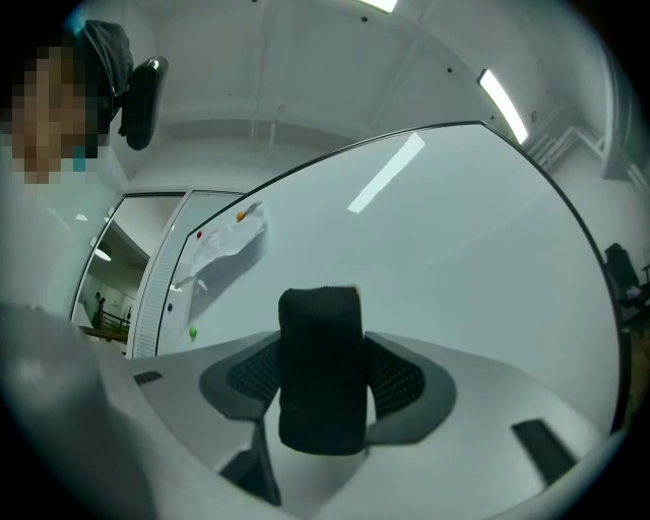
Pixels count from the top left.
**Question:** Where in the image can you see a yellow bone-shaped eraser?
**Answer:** I don't see any yellow bone-shaped eraser in this image.

